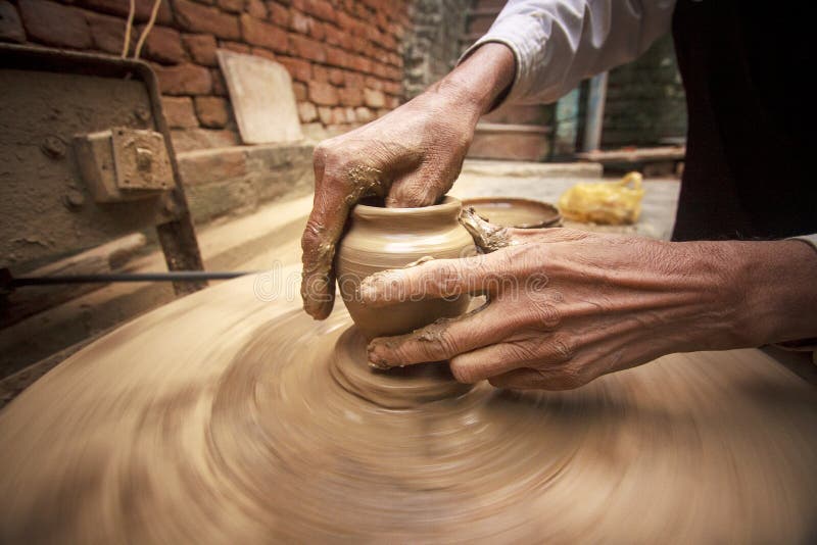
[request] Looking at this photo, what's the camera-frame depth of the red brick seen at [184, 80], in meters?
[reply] about 1.445 m
